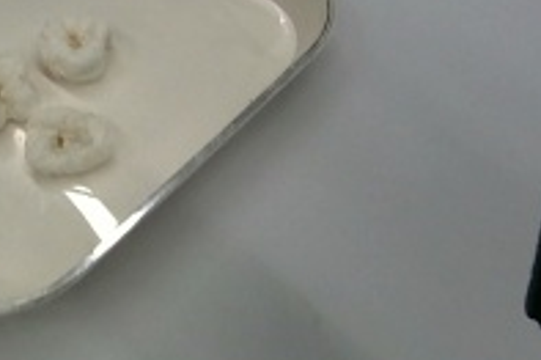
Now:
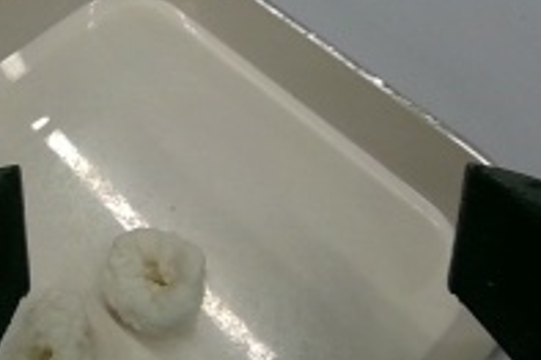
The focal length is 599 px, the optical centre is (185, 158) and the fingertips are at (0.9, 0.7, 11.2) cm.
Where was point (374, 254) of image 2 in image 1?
[234, 34]
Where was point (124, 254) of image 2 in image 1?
[53, 27]
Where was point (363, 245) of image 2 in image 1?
[227, 30]
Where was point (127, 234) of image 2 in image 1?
[55, 17]
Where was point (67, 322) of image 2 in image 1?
[12, 65]
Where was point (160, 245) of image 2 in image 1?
[78, 21]
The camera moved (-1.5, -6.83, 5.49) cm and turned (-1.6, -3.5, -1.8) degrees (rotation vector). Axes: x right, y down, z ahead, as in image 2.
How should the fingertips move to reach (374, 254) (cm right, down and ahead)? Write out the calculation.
In image 1: (234, 34)
Lens distortion: small
Corrected for the turn = (234, 34) rotated by (1.6, 3.5, 1.8) degrees = (276, 18)
Parallax in y = 18 - 254 = -236 px
Pixels from centre = 18 - 158 = -140 px
Depth = (focal length * move down - pixels from centre * move ahead) / parallax = (599 * (-6.83) - (-140) * 5.49) / (-236) = (-4091.17 - (-768.6)) / (-236) = -3322.57 / (-236) = 14.1 cm
Right of the camera = (x - centre x) * depth / focal length = (374 - 185) * 14.1 / 599 = 4.4 cm
Down from the camera = (y - centre y) * depth / focal length = (254 - 158) * 14.1 / 599 = 2.3 cm
Offset = (right, down, depth) - fingertips = (4.4, 2.3, 14.1) - (0.9, 0.7, 11.2) = (3.5, 1.6, 2.9) cm
Between the fingers? no
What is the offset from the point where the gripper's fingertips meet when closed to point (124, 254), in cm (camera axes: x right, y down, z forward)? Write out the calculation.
In image 1: (53, 27)
Lens distortion: small
Corrected for the turn = (53, 27) rotated by (1.6, 3.5, 1.8) degrees = (95, 7)
Parallax in y = 7 - 254 = -247 px
Pixels from centre = 7 - 158 = -151 px
Depth = (focal length * move down - pixels from centre * move ahead) / parallax = (599 * (-6.83) - (-151) * 5.49) / (-247) = (-4091.17 - (-828.99)) / (-247) = -3262.18 / (-247) = 13.2 cm
Right of the camera = (x - centre x) * depth / focal length = (124 - 185) * 13.2 / 599 = -1.3 cm
Down from the camera = (y - centre y) * depth / focal length = (254 - 158) * 13.2 / 599 = 2.1 cm
Offset = (right, down, depth) - fingertips = (-1.3, 2.1, 13.2) - (0.9, 0.7, 11.2) = (-2.2, 1.4, 2.0) cm
Between the fingers? no
